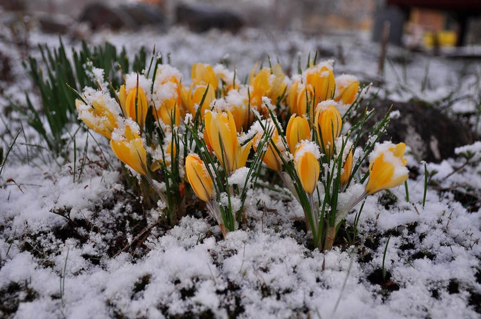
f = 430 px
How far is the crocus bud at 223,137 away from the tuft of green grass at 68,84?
7.3 in
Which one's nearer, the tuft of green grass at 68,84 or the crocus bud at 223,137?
the crocus bud
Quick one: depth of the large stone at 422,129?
16.6 in
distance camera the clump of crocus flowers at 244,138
10.0 in
